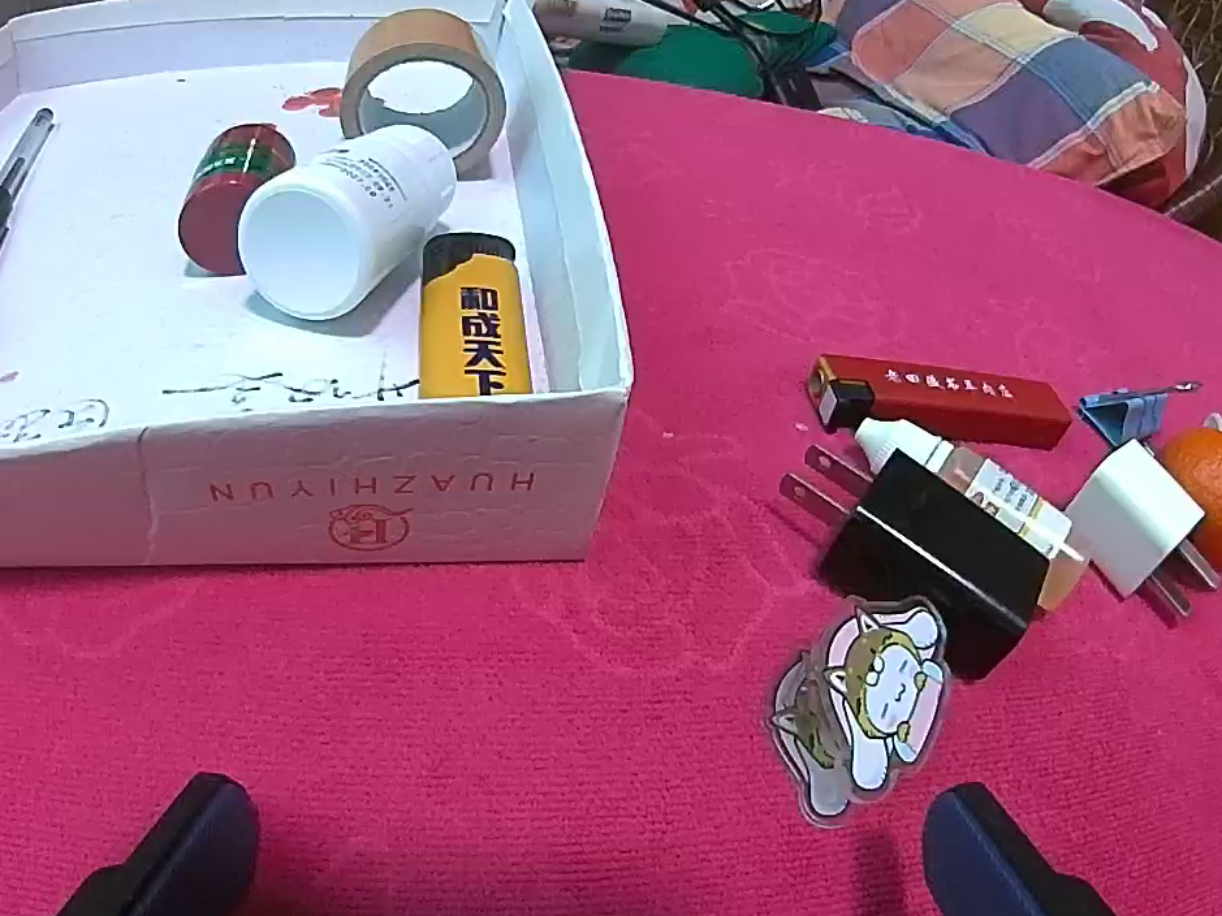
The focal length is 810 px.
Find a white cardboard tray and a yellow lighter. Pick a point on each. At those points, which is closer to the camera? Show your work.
White cardboard tray: at (367, 500), depth ≈ 12.7 cm
Yellow lighter: at (473, 331), depth ≈ 16.7 cm
Comparison: 12.7 < 16.7
Closer: white cardboard tray
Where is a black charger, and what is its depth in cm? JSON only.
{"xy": [931, 560], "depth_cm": 14.3}
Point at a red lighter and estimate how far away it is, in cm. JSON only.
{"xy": [937, 394], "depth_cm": 18.8}
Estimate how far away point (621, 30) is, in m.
0.378
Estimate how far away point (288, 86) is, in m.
0.274
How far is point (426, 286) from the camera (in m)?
0.181
